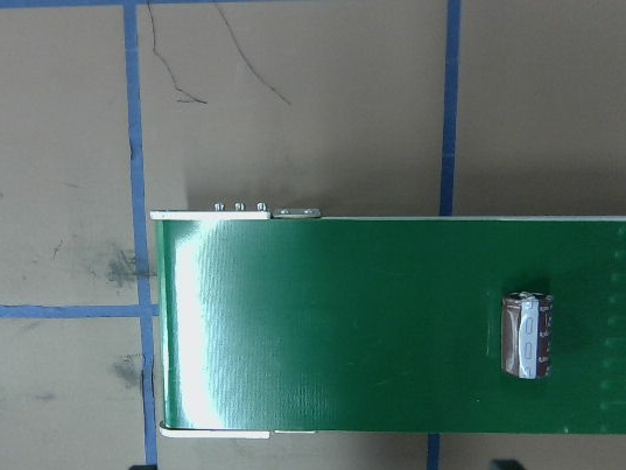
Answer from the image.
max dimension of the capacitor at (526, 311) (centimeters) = 5.6
